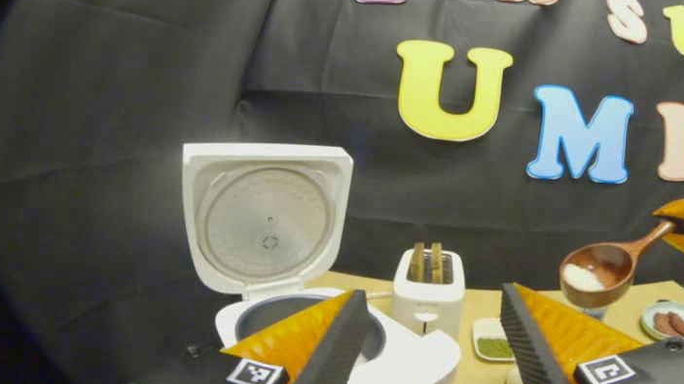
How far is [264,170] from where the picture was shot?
418 mm

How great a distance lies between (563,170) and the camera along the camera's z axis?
30.33 inches

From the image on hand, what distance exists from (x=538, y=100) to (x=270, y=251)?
859 millimetres

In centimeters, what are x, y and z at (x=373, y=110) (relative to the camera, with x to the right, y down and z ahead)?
(8.9, -28.1, 91.4)

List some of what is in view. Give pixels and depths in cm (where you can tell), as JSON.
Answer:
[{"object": "white toaster", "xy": [428, 295], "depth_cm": 53.4}, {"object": "wooden spoon", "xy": [603, 271]}, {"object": "rice cooker", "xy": [358, 381]}]

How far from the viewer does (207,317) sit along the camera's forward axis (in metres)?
0.864

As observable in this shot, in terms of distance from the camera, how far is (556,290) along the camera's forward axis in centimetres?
83.1

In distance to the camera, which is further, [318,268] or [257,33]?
[257,33]

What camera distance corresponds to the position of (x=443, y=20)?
0.812 m

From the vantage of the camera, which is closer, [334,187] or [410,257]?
[334,187]

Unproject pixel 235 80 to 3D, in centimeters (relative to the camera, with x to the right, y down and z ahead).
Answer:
(-37.7, -39.9, 94.3)

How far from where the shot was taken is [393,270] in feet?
3.252

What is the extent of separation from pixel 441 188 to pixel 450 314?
47.7cm

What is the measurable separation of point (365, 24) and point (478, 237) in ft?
2.849

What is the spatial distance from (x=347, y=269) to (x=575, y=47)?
1.141 m

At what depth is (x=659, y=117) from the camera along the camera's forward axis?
597 mm

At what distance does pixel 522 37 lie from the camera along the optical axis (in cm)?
73.9

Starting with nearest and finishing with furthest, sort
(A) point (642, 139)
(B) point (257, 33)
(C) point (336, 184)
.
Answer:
(C) point (336, 184), (A) point (642, 139), (B) point (257, 33)
